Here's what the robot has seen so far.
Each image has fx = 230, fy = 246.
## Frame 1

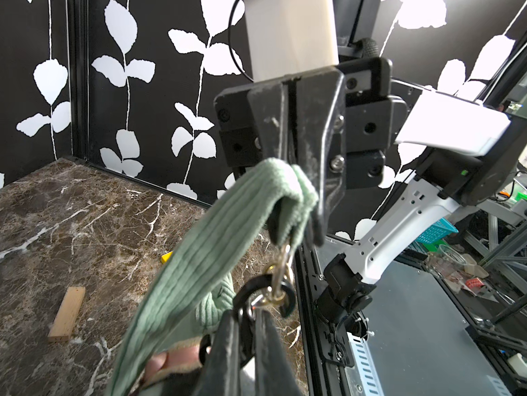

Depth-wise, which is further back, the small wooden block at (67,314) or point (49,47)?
Point (49,47)

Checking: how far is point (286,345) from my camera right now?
Around 0.450 m

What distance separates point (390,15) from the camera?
Around 0.527 m

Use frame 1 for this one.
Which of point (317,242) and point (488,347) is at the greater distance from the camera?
Point (488,347)

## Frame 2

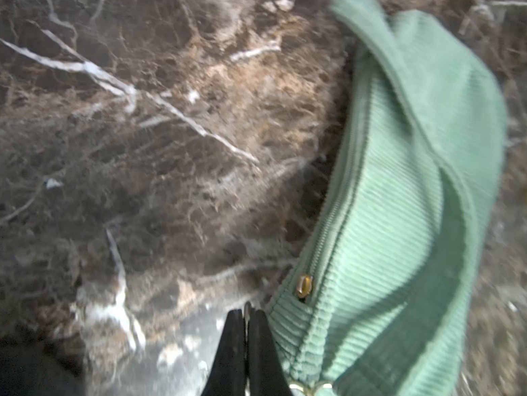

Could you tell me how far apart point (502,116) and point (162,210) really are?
Around 0.331 m

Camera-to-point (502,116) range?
Around 0.243 m

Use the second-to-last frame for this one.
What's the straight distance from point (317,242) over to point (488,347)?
Around 0.906 m

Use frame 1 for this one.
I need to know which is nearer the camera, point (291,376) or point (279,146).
Point (291,376)

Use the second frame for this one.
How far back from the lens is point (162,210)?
Around 0.143 m

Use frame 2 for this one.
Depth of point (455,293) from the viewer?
Around 0.188 m

